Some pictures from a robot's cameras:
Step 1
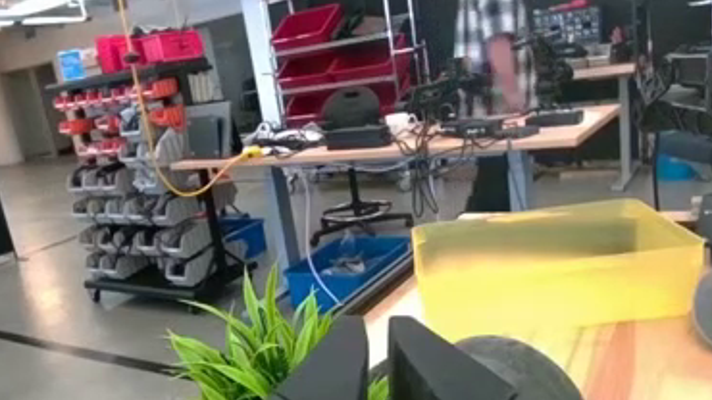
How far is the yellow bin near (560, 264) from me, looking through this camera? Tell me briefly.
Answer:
About 2 feet.
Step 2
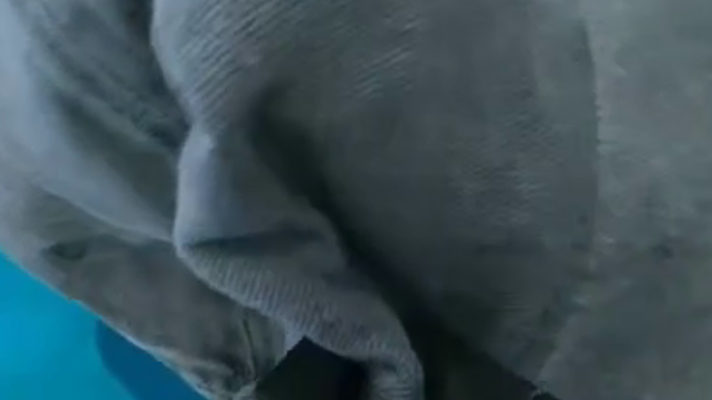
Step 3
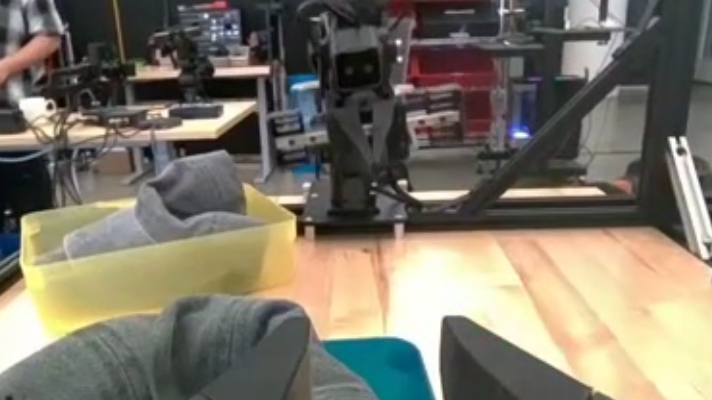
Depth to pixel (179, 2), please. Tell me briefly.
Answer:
The camera is 17 feet from pixel (179, 2).
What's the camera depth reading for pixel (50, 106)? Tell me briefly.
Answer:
Roughly 9 feet.
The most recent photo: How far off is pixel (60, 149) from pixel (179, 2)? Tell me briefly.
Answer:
Somewhere around 11 feet.
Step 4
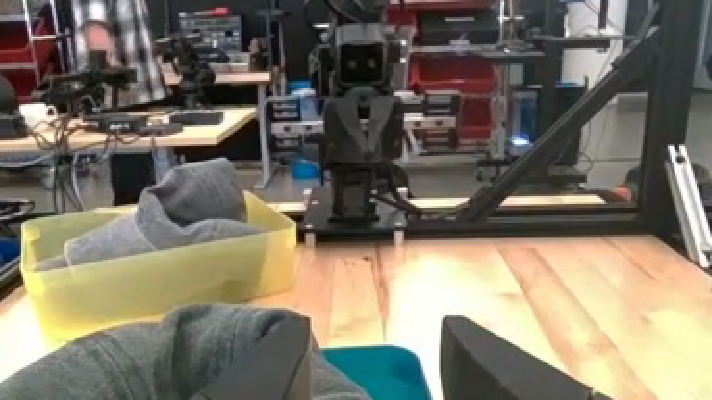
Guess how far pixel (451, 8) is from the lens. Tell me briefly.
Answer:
Looks like 18 feet.
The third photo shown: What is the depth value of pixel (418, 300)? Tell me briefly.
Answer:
Depth: 2 feet.
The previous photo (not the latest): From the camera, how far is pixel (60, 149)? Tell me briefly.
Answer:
The depth is 7 feet.
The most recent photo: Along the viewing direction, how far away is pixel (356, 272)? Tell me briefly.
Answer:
It's roughly 2 feet from the lens.
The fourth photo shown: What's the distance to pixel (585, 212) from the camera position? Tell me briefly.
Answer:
I'd say 3 feet.
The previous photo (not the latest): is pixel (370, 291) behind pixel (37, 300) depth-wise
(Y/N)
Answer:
Y.
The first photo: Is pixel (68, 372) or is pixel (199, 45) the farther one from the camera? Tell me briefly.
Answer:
Looks like pixel (199, 45).
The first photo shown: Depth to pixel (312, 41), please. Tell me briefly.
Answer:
Somewhere near 19 feet.
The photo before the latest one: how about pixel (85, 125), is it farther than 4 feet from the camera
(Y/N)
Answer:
Y.
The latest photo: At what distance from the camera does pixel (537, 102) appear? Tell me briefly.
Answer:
Somewhere near 16 feet.
